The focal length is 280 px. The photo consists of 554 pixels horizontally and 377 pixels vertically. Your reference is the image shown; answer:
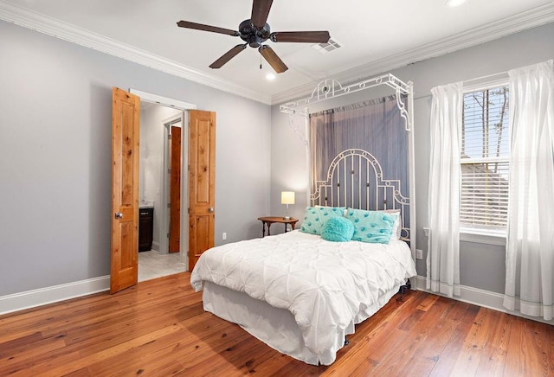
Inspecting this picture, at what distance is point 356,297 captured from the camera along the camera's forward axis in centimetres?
214

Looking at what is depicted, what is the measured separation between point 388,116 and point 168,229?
13.7ft

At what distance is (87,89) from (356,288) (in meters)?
3.59

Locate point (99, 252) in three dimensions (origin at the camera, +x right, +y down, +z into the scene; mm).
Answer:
(-2146, 778, 3324)

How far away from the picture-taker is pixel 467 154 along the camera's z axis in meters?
3.12

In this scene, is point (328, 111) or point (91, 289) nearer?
point (91, 289)

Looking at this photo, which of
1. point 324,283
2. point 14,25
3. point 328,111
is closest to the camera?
point 324,283

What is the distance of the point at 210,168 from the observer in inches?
168

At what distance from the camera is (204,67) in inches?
159

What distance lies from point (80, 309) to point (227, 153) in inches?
112

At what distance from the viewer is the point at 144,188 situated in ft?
19.0

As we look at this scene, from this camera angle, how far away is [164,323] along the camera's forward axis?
2.57 metres

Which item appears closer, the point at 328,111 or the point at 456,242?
the point at 456,242

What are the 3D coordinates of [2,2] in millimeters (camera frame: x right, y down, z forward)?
(-2608, -1770, 2615)

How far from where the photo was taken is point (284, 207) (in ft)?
16.7

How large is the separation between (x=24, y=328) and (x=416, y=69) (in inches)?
195

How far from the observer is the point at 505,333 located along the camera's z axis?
242 centimetres

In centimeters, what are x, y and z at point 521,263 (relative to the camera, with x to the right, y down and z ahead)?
(234, 72, 264)

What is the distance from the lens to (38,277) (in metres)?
2.91

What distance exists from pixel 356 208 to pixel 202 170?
7.69 ft

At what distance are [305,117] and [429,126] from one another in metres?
1.93

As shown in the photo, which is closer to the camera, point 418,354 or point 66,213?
point 418,354

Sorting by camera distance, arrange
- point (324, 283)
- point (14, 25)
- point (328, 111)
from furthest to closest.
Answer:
1. point (328, 111)
2. point (14, 25)
3. point (324, 283)
